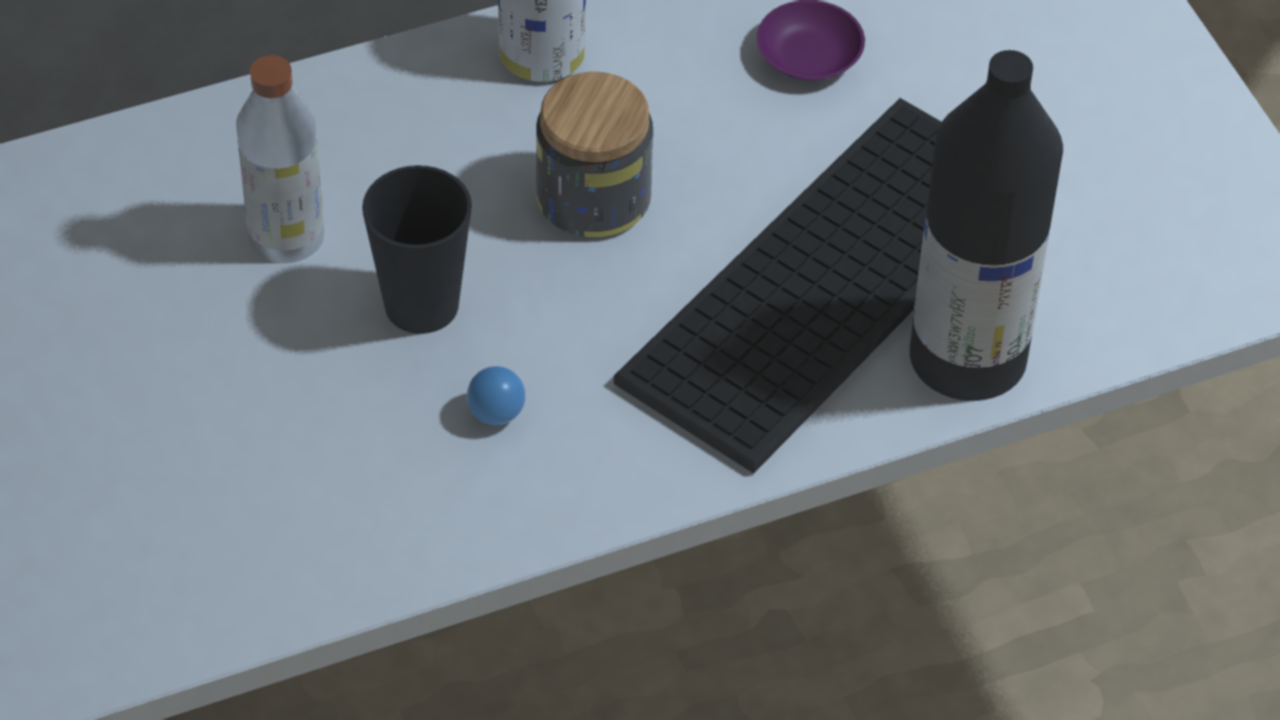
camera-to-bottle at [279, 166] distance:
8ft
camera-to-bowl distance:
9ft
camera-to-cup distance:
8ft
